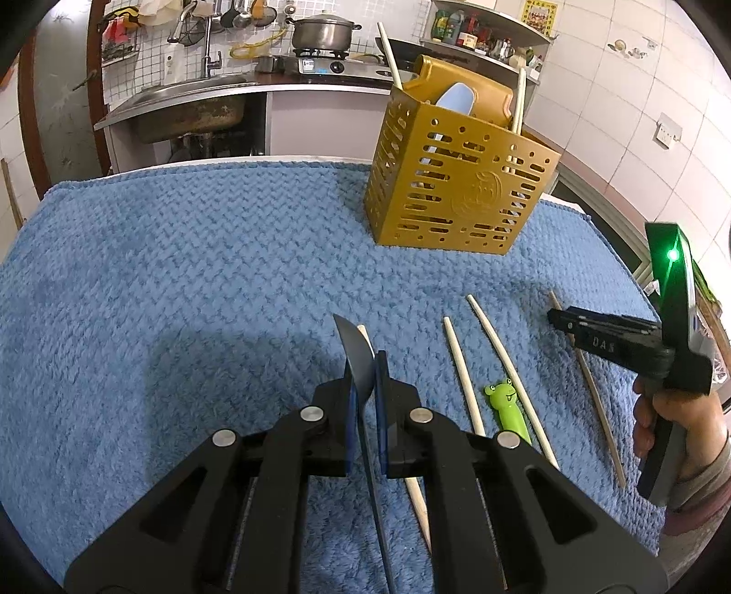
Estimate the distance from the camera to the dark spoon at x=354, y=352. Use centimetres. 11.4
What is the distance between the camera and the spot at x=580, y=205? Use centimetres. 78.0
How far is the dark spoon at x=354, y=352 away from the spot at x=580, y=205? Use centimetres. 109.4
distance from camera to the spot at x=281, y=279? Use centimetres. 20.1
